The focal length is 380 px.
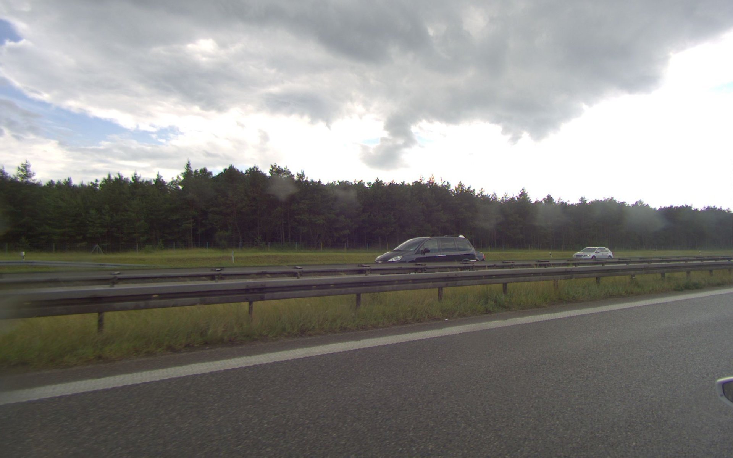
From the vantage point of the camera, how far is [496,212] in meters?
73.6

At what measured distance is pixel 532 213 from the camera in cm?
7919

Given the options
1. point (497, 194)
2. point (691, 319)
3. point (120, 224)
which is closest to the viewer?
point (691, 319)

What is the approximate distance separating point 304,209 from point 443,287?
45.0m

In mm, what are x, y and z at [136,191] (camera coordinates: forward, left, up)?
(49192, 30539, 5020)

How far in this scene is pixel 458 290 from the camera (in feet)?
28.5

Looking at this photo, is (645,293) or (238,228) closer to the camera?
(645,293)

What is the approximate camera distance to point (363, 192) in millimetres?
58690

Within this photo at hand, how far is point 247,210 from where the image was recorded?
5694cm

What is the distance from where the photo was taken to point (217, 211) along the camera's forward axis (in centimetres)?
5272

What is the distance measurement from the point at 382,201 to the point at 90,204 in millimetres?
40105

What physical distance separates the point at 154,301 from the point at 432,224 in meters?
59.6

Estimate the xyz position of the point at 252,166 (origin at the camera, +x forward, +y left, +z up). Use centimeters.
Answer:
(6195, 1920, 1031)

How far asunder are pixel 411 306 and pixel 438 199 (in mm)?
62959

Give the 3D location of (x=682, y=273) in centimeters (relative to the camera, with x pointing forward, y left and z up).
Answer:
(1318, -1097, -140)

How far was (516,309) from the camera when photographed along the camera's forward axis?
778 centimetres

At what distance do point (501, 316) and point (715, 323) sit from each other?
12.2 feet

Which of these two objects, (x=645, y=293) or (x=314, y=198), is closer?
(x=645, y=293)

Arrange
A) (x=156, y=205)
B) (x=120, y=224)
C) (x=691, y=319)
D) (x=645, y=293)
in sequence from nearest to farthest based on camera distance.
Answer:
(x=691, y=319), (x=645, y=293), (x=120, y=224), (x=156, y=205)

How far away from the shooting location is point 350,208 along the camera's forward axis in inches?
2236

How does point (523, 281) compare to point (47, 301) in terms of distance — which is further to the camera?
point (523, 281)

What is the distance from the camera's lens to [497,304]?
7927 millimetres

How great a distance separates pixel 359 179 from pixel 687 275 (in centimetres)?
6880
